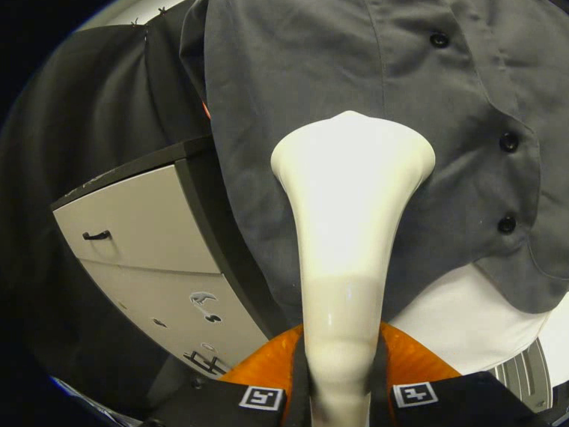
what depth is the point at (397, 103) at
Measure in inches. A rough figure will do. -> ~6 inches
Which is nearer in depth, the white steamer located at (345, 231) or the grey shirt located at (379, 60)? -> the white steamer
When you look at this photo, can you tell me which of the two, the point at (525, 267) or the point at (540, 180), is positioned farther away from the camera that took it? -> the point at (525, 267)
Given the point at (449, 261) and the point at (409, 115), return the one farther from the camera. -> the point at (449, 261)
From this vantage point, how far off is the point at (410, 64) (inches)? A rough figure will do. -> ~5 inches
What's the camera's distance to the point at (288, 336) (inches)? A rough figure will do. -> ~5 inches
